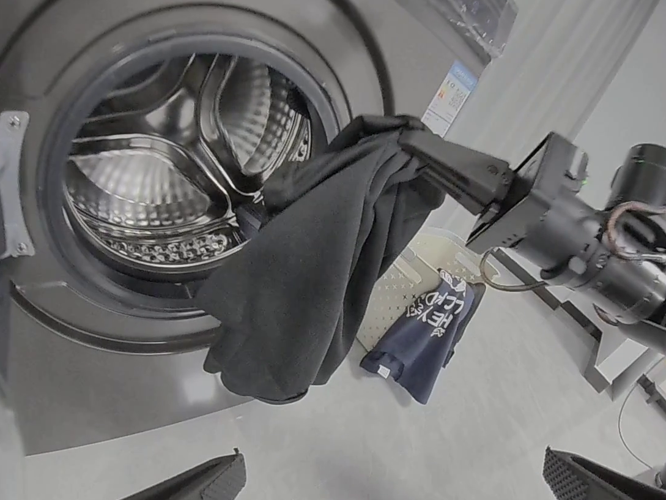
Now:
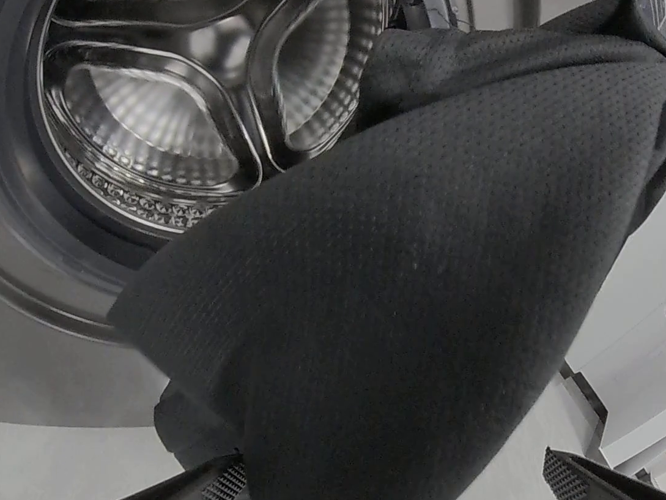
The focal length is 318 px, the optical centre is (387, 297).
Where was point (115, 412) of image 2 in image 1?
[163, 414]
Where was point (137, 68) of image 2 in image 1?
[112, 150]
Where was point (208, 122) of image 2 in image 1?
[176, 172]
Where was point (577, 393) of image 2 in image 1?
[571, 322]
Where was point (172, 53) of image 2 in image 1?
[135, 133]
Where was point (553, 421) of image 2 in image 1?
[547, 352]
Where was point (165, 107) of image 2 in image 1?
[139, 170]
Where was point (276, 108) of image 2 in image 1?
[227, 146]
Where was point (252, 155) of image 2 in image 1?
[218, 189]
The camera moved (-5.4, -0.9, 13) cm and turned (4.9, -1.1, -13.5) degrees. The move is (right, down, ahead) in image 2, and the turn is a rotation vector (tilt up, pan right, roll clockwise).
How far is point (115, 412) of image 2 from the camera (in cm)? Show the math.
Same point in image 1: (163, 414)
Lens distortion: too large to triangulate
Depth by eye ≈ 31.7 cm
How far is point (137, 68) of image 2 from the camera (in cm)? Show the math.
Same point in image 1: (112, 150)
Lens distortion: too large to triangulate
Depth by eye ≈ 28.6 cm
